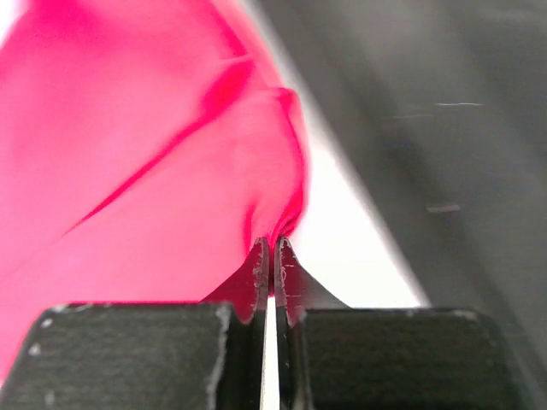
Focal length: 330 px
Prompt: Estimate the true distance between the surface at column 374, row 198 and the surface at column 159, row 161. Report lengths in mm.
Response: Approximately 135 millimetres.

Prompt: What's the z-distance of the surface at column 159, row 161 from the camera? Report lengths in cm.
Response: Approximately 21.3 centimetres.

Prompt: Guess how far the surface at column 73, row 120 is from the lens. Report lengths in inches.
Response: Approximately 9.2 inches.

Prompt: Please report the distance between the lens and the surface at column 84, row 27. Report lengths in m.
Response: Approximately 0.217 metres.

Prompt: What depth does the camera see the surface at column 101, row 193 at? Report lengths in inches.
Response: Approximately 9.1 inches.

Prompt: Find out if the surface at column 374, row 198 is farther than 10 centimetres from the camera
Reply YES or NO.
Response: YES.

